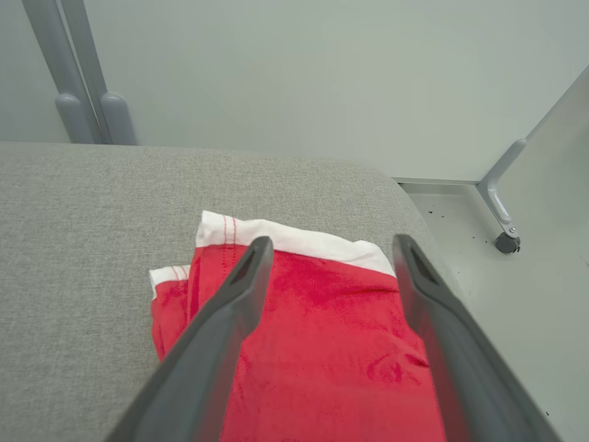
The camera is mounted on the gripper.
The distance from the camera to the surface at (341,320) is 188 millimetres.
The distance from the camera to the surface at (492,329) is 651 millimetres.
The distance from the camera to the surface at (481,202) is 944 millimetres.
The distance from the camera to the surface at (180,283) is 171 millimetres.
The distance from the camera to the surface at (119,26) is 455 millimetres.
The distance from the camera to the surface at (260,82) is 550 millimetres.
